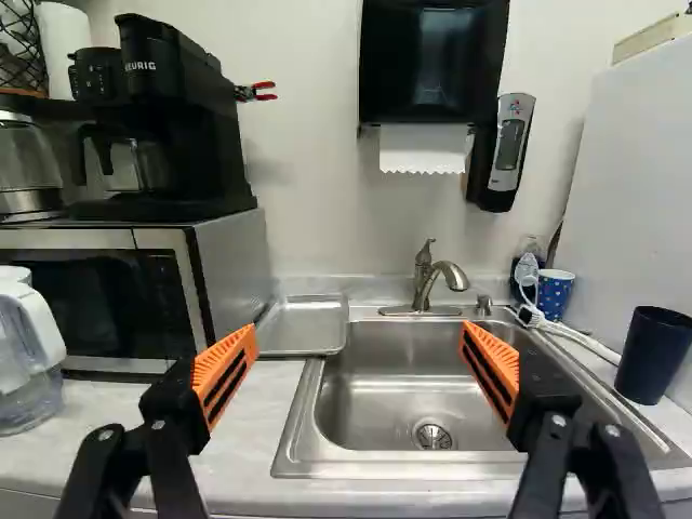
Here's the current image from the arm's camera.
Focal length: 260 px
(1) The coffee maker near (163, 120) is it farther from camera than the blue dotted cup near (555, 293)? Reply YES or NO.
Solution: NO
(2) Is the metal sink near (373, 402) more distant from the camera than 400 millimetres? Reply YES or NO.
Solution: YES
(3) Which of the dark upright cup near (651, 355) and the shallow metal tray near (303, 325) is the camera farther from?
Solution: the shallow metal tray
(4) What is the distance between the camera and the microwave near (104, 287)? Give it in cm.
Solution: about 46.0 centimetres
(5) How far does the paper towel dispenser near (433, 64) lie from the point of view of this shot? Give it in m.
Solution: about 0.519 metres
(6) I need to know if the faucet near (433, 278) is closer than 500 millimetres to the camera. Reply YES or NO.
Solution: NO
